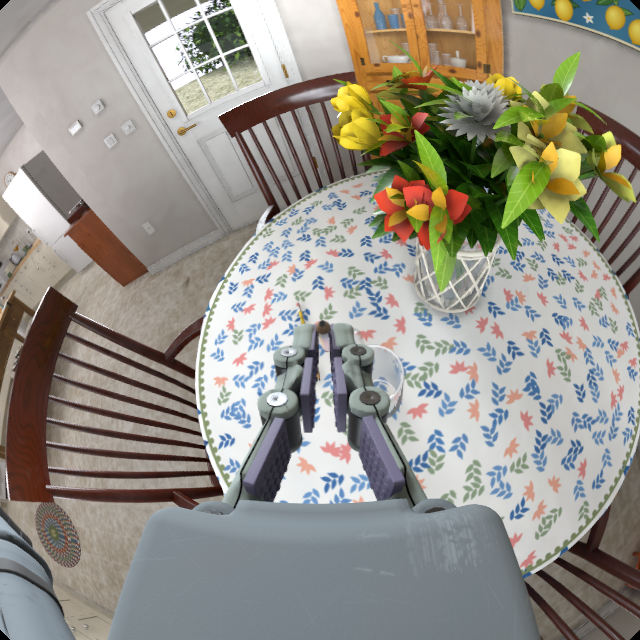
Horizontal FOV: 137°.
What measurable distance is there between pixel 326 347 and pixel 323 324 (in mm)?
105

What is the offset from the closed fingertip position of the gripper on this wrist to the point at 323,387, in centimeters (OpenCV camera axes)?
(0.4, 9.7, 31.5)

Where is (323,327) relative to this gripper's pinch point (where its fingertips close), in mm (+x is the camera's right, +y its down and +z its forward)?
(0, -16, -10)

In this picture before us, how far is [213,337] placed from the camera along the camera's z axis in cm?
57.1

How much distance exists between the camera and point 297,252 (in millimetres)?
636

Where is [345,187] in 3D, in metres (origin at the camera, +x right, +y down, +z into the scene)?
(0.076, -0.397, 0.735)

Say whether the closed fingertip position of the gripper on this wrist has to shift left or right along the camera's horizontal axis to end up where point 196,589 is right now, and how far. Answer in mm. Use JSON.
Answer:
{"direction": "left", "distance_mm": 23}

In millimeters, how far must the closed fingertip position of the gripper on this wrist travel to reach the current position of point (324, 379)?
333

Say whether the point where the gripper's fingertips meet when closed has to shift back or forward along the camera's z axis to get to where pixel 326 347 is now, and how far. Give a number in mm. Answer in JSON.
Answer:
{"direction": "forward", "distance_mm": 89}

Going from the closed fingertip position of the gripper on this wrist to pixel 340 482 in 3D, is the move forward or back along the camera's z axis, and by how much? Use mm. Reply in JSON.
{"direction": "forward", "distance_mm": 227}

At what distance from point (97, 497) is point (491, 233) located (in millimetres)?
780

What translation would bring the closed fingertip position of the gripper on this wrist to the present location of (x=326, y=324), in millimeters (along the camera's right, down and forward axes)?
(1, -17, -9)

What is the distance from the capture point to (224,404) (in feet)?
1.582

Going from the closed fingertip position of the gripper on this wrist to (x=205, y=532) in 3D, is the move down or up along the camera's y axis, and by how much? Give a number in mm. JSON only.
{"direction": "down", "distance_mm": 20}

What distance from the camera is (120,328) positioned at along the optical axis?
189.7cm

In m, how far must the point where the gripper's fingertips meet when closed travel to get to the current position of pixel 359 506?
0.094

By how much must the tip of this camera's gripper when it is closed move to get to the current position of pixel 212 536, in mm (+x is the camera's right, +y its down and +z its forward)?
(-22, 21, -103)

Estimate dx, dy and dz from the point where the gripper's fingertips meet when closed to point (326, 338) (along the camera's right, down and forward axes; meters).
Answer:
(0.002, -0.008, 0.024)

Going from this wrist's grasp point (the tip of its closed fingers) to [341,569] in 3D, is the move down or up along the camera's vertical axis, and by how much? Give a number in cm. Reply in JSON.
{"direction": "down", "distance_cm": 2.2}
